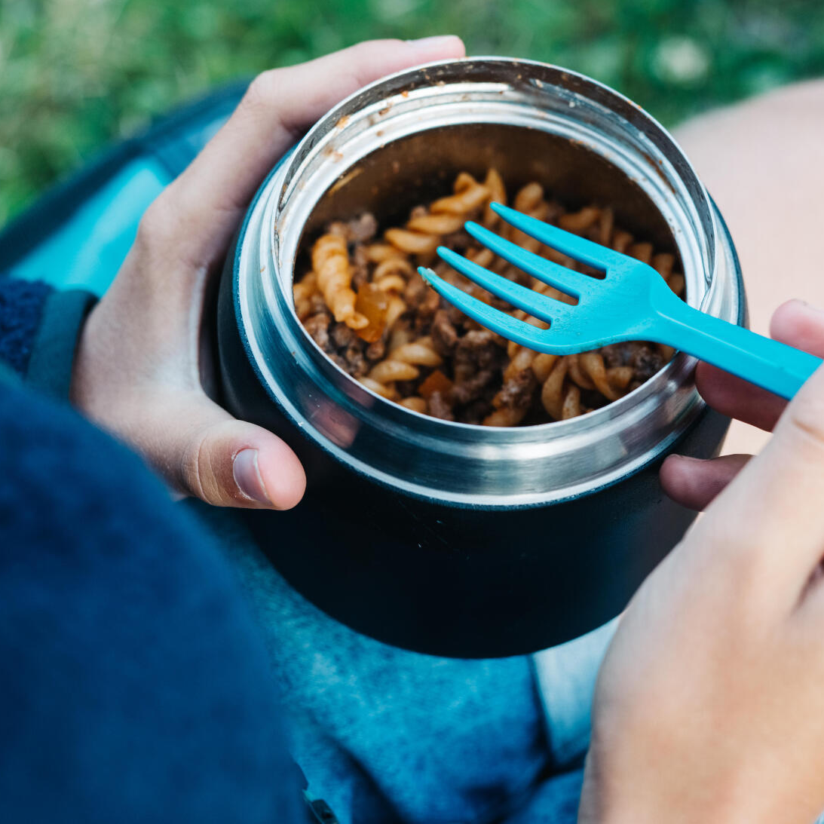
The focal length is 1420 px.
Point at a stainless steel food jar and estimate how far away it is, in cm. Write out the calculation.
Location: (449, 481)
Opposite edges: (457, 656), (482, 57)
Apparent size = √((482 − 457)² + (656 − 57)²) = 600 px
Real size ≈ 13.4 cm
Depth = focal length × real size ÷ apparent size = 1420 × 13.4 ÷ 600 = 31.7 cm
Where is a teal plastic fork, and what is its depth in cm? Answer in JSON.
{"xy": [729, 349], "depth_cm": 28.6}
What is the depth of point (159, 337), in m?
0.347
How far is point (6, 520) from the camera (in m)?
0.209
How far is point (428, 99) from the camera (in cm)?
34.0
